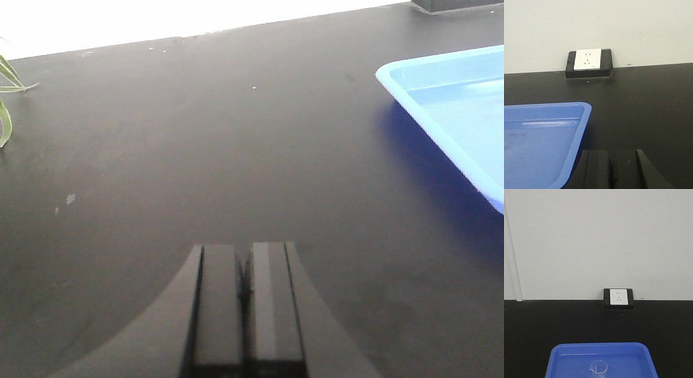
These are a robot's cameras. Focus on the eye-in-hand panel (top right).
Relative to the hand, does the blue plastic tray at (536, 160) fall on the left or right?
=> left
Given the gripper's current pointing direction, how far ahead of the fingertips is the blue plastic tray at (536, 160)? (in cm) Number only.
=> 23.2
